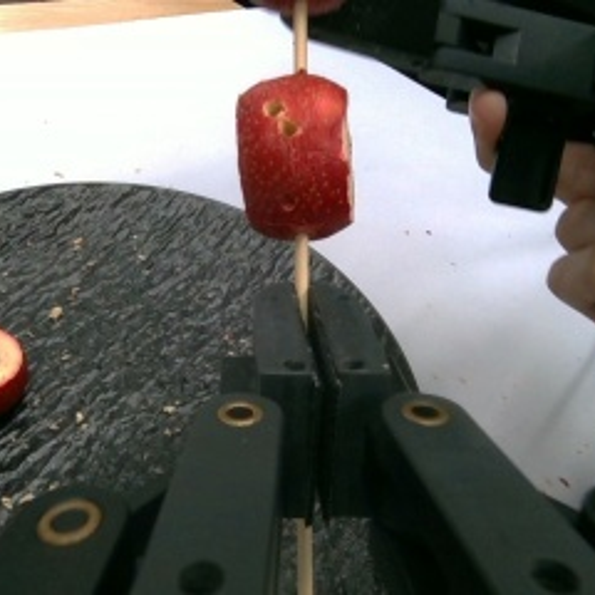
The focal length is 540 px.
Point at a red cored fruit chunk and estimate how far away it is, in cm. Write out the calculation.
Position in the image: (293, 142)
Opposite edges: (289, 76), (298, 234)
Size in pixels = √((298 − 289)² + (234 − 76)²) = 158 px
Physical size ≈ 2.5 cm
Depth = focal length × physical size ÷ size in pixels = 540 × 2.5 ÷ 158 = 8.5 cm
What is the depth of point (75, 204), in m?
0.233
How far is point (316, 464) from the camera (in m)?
0.082
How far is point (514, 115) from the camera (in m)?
0.160
